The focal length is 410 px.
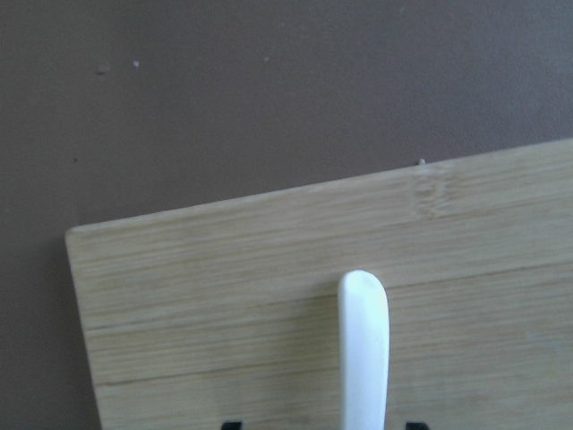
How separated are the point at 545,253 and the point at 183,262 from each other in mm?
130

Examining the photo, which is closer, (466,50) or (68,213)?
(466,50)

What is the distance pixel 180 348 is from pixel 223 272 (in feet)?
0.112

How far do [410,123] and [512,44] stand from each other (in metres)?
0.047

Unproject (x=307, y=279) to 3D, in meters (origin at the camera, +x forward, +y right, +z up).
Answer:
(0.153, 0.007, -0.024)

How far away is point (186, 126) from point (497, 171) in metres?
0.120

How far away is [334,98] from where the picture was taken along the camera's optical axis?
0.541ft

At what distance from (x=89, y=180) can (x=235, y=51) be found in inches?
3.26

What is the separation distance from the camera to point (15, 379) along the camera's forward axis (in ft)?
0.616

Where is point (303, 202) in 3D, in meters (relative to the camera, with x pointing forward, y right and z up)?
(0.152, 0.006, 0.004)

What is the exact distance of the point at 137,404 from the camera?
6.41 inches

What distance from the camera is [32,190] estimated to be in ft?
0.598

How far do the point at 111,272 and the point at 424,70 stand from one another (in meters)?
0.145

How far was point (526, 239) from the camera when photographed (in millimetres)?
144

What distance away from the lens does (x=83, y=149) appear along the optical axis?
0.586ft

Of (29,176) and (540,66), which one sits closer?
(540,66)

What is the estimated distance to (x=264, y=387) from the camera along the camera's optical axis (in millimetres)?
157

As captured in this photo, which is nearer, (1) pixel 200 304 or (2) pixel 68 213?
(1) pixel 200 304

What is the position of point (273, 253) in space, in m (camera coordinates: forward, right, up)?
(0.154, -0.005, -0.015)

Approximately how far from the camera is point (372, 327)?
137 mm

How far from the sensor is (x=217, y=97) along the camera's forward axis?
6.71 inches
